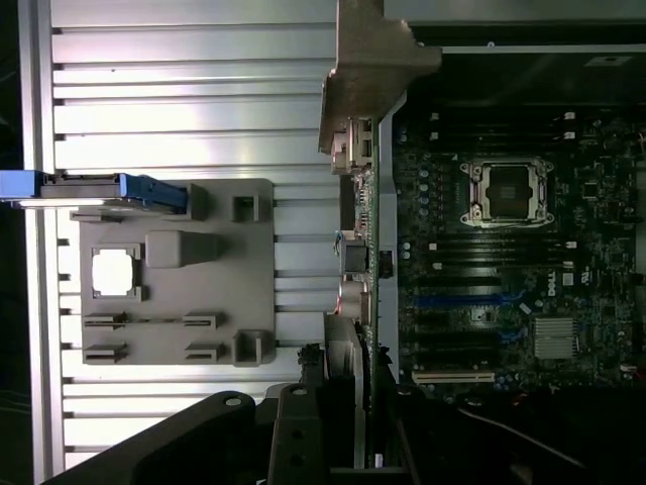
What distance is the spot at pixel (x=614, y=403) from the camera at, in millimeters?
Answer: 394 mm
What distance is the motherboard at pixel (x=505, y=253) from the camera at, in millimeters?
Answer: 428 mm
What distance is the spot at pixel (x=364, y=68) from the camera at, in millimeters?
Answer: 96 mm
What distance is the spot at pixel (x=208, y=342) from the camera at, in millimeters?
Answer: 445 mm
What distance is the spot at pixel (x=317, y=257) from the camera at, in millimeters?
Answer: 449 mm
What distance is the spot at pixel (x=551, y=238) from the camera at, in millimeters?
Answer: 428 mm
How far is the spot at pixel (x=423, y=327) from where the picture was taken, in millimeters?
Answer: 433 mm
I'd like the distance from the camera to the spot at pixel (x=190, y=40). Measure in millimeters.
Answer: 445 mm
